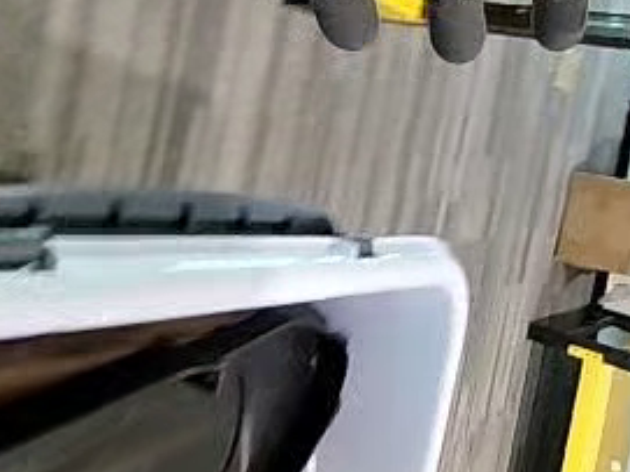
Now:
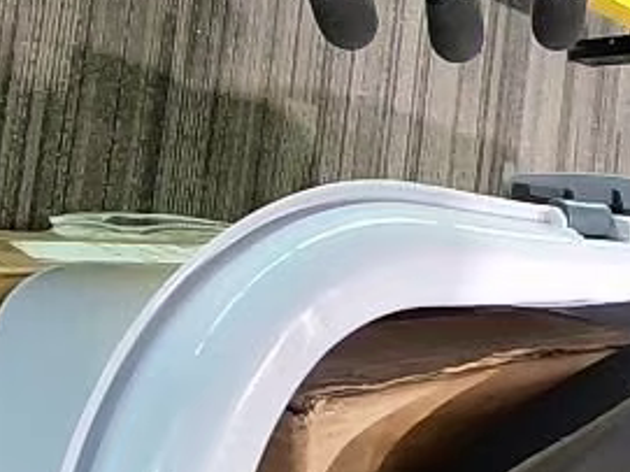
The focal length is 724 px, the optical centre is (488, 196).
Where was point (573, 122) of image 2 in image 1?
[283, 69]
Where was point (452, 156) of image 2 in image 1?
[123, 94]
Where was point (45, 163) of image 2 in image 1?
out of view
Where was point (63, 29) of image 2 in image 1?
out of view
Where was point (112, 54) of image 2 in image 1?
out of view
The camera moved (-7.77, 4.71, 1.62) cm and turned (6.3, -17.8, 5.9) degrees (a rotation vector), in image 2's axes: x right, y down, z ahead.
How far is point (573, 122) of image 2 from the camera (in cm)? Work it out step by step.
Same point in image 1: (283, 69)
Lens distortion: small
Corrected for the turn = (283, 69) rotated by (-6.3, 17.8, -5.9) degrees = (507, 163)
Shift in x = 507 - 573 = -66 px
Pixels from centre = 507 - 488 = 19 px
Depth = (focal length * move right - pixels from centre * move ahead) / shift = (724 * (-7.77) - 19 * 1.62) / (-66) = (-5625.48 - 30.78) / (-66) = -5656.26 / (-66) = 85.7 cm
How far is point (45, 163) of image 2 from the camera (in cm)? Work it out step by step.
Same point in image 1: out of view, so can't triangulate
Depth ~ 46.3 cm
